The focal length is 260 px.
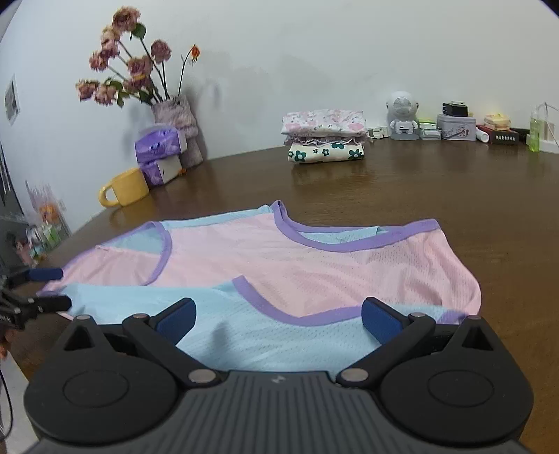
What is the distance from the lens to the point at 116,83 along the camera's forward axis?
1.954ft

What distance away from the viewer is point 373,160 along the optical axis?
0.472 metres

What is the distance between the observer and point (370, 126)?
2.167 feet

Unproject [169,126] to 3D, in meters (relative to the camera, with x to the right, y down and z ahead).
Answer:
(-0.308, -0.306, 0.638)

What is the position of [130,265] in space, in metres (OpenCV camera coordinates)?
(-0.202, 0.039, 0.311)

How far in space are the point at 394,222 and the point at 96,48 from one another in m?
1.300

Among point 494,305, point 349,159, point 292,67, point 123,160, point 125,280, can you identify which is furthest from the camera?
point 123,160

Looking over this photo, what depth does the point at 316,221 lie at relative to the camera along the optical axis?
31.0 cm

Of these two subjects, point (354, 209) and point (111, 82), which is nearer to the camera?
point (354, 209)

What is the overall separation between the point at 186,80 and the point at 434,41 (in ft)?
2.547

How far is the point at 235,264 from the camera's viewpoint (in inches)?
10.33

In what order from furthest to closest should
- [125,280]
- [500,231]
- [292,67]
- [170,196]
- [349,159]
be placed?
[292,67] > [170,196] > [349,159] > [125,280] > [500,231]

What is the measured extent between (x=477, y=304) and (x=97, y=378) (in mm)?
202

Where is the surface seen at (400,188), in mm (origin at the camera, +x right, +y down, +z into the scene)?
(175, -70, 344)

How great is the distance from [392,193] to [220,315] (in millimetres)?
274

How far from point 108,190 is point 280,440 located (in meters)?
0.767

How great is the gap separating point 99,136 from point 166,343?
50.39 inches

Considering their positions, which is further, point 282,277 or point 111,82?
point 111,82

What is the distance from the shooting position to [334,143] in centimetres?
48.9

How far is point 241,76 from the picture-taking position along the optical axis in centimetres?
67.9

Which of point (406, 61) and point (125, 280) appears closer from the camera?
point (125, 280)

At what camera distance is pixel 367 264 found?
0.213 m

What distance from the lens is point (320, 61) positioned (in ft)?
1.974
